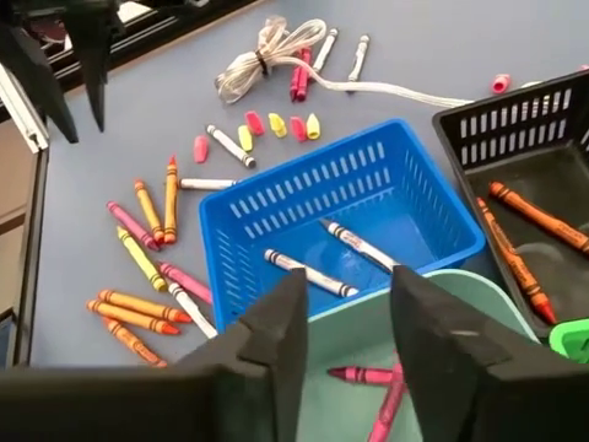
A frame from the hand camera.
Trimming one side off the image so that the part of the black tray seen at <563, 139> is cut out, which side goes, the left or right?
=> right
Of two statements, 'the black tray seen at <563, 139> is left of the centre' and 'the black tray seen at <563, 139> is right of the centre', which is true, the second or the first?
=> the second
